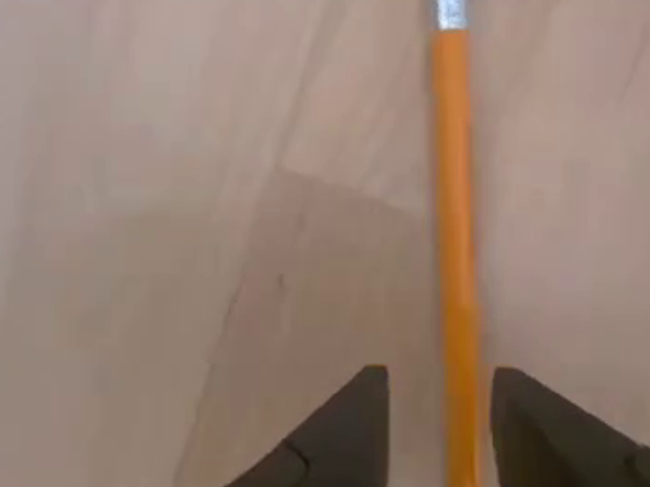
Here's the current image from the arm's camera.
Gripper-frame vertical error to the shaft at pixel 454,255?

21 mm up.

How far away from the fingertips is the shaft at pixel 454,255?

37 mm.

